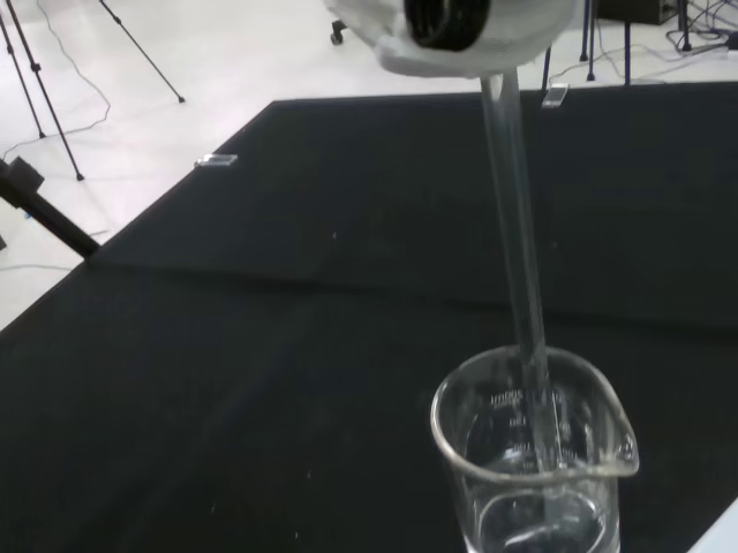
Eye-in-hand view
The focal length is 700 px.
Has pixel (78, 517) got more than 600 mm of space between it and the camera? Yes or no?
no

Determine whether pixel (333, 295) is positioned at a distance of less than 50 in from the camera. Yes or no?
yes

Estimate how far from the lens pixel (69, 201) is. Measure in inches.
99.8 in from the camera.

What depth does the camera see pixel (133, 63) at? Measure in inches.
Estimated at 144.7 in.

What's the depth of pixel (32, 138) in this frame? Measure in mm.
Roughly 3110 mm from the viewpoint.

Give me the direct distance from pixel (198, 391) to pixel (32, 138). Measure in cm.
approx 306.6 cm

